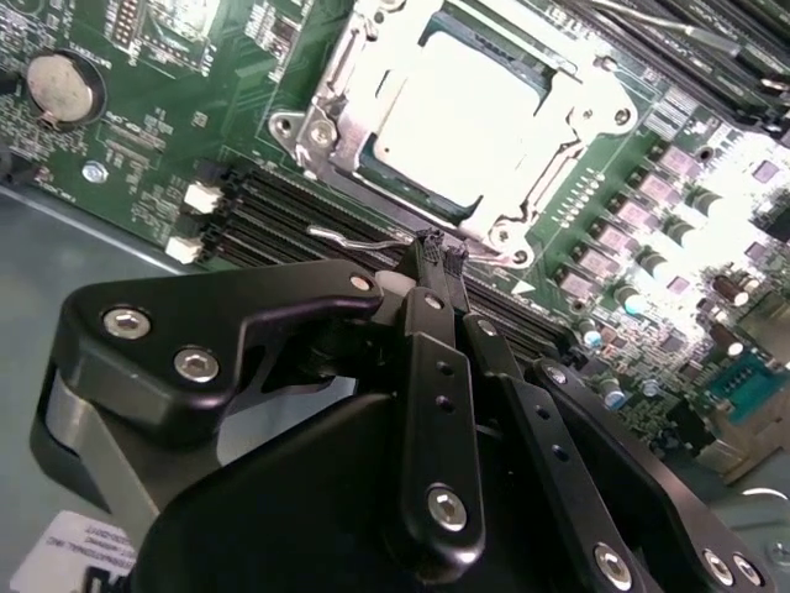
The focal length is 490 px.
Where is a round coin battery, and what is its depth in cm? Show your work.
Position in the image: (57, 80)
Edges: (29, 104), (97, 70)
Size in pixels = √((97 - 29)² + (104 - 70)²) = 76 px
True size ≈ 2.5 cm
Distance = focal length · true size / size in pixels = 490 · 2.5 / 76 = 16.1 cm
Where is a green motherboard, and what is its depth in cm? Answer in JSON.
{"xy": [691, 247], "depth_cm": 16.7}
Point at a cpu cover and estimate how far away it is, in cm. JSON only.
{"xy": [331, 93], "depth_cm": 15.0}
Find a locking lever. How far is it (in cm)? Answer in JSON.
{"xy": [326, 234], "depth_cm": 17.4}
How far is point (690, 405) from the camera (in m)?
0.20
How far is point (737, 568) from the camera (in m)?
0.08
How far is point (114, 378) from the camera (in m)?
0.07
